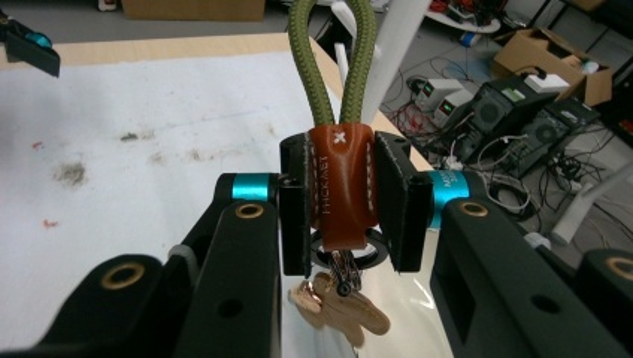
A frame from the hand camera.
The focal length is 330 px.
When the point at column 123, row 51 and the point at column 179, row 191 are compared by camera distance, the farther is the point at column 123, row 51.
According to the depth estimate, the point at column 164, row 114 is 386 mm from the camera.
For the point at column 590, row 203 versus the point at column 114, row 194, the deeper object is the point at column 590, row 203.
